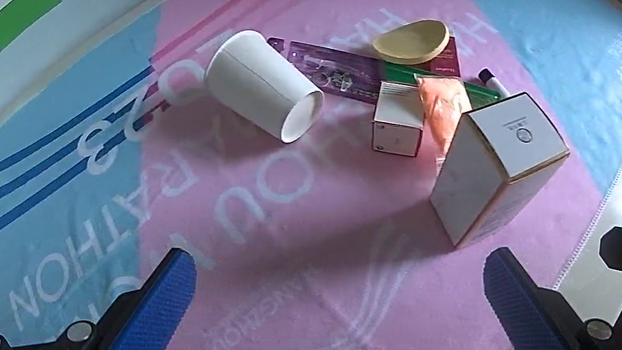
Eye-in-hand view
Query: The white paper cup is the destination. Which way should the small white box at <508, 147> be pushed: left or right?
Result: left
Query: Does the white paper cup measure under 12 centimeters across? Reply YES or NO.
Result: YES
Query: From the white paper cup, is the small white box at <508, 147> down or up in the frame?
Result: down
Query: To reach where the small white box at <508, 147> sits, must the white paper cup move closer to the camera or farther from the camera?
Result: closer
